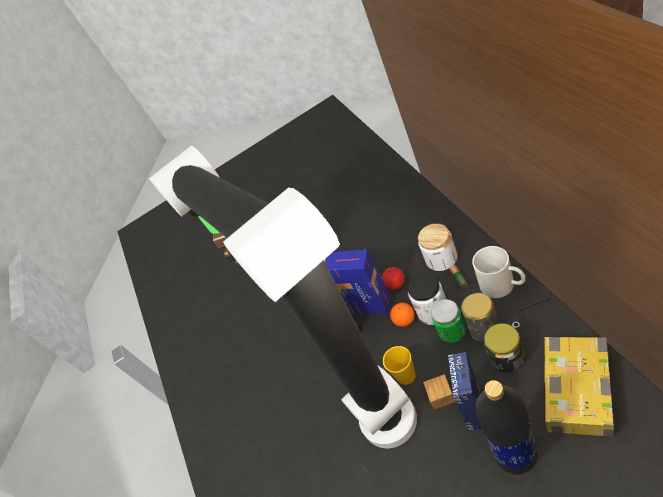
The distance between the camera and the jar at 448,320 comes out to 136 centimetres.
The estimated distance from the spot at 524,258 to the box at 578,386 is 105 centimetres.
Between the box at 578,386 and the cup at 398,363, the one lying at greater depth is the cup.
From the viewpoint of this photo, the spot at 568,345 is 126 centimetres away.
Of the spot at 151,458 and the spot at 412,417, the one with the larger depth is the spot at 151,458.
